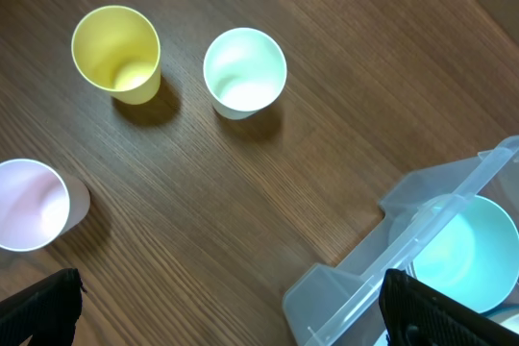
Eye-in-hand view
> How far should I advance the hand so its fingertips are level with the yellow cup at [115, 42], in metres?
~0.275 m
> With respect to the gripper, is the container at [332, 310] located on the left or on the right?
right
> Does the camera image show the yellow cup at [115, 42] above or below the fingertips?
above
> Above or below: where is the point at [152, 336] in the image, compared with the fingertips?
below
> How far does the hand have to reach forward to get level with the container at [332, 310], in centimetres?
~10.4 cm
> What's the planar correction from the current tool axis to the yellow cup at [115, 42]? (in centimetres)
left 12.1 cm; up 5.2 cm
